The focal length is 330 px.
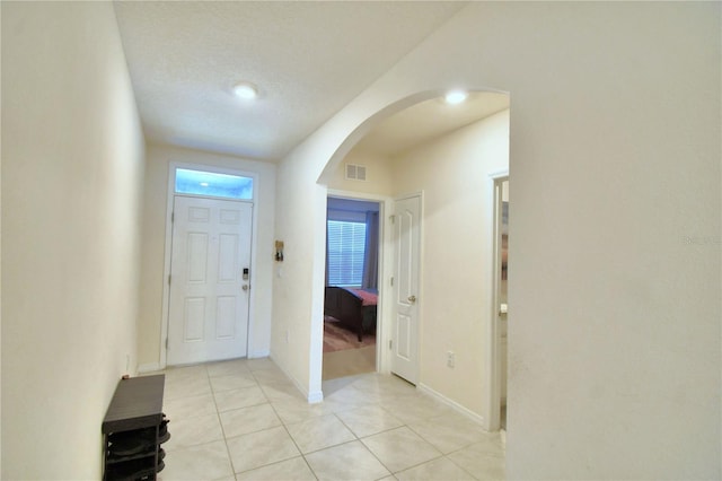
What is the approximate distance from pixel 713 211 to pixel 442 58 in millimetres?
1254

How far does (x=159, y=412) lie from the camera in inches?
64.8

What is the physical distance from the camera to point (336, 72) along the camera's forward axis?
6.83 ft

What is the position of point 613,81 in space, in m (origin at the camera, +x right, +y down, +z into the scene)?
(0.74, -0.47, 0.96)

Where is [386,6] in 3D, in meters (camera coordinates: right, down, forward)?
(0.12, -1.08, 1.50)

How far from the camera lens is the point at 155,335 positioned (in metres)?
3.66

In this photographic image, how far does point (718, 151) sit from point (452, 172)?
7.50ft

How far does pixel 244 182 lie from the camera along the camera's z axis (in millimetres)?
4176

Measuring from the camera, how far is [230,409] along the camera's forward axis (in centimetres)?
275

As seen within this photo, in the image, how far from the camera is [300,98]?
2.44 m

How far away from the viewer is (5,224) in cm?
65

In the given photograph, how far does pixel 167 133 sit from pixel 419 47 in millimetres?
2711

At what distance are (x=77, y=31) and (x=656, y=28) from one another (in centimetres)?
171

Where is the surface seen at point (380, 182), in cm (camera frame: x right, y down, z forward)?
(23, -68, 381)

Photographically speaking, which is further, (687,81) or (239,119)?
(239,119)

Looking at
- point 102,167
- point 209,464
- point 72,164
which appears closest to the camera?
point 72,164

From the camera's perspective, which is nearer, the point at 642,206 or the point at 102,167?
the point at 642,206

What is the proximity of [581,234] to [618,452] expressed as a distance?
2.02ft

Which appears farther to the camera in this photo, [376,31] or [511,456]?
[376,31]

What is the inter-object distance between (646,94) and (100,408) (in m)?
2.40

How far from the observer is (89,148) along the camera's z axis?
125cm

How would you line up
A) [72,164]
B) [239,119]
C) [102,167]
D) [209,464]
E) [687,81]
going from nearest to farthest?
[687,81], [72,164], [102,167], [209,464], [239,119]

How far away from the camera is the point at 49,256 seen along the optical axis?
34.7 inches
